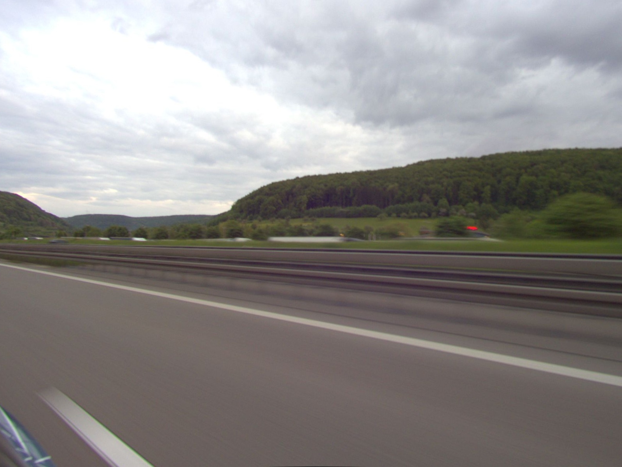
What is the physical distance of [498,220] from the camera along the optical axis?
248ft

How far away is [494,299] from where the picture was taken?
19.3 feet

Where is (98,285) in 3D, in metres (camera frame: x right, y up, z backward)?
(-6.66, -1.58, -12.29)

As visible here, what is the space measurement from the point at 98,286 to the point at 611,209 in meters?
52.1

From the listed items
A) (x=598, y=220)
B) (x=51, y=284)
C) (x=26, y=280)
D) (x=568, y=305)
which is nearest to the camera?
(x=568, y=305)

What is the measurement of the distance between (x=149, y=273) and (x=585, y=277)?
48.5 feet

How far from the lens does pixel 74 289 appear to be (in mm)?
11283

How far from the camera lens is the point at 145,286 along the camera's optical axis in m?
11.7

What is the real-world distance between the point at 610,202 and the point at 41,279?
52812 mm

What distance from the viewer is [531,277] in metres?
7.83

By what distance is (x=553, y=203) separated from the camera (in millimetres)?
50380

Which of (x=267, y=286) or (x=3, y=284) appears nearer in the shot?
(x=267, y=286)

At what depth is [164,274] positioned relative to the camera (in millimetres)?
15536

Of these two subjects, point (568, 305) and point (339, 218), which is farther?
point (339, 218)

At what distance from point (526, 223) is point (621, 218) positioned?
28646mm

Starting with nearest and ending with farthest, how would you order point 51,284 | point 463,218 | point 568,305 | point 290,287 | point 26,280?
point 568,305
point 290,287
point 51,284
point 26,280
point 463,218

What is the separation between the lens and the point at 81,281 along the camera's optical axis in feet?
44.5

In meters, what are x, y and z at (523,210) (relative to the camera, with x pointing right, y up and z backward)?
(38.70, 4.09, -69.89)

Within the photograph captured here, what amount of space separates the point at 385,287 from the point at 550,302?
104 inches

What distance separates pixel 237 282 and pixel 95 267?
30.9ft

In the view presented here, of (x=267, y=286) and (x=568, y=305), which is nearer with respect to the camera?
(x=568, y=305)

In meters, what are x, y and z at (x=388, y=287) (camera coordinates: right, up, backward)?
(1.42, -0.97, -7.12)

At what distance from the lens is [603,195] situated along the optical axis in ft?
145
